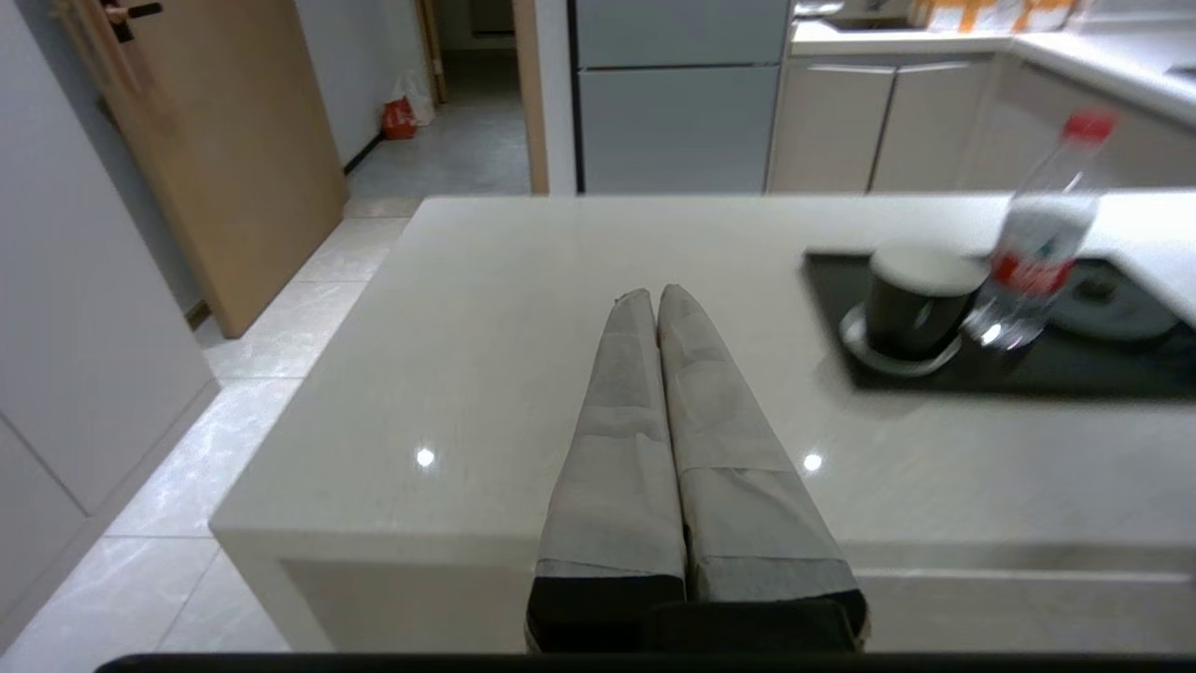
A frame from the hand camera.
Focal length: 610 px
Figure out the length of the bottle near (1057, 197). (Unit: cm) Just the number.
21.8

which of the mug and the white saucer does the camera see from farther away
white saucer

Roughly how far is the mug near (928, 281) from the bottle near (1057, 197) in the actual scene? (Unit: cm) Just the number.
13.6

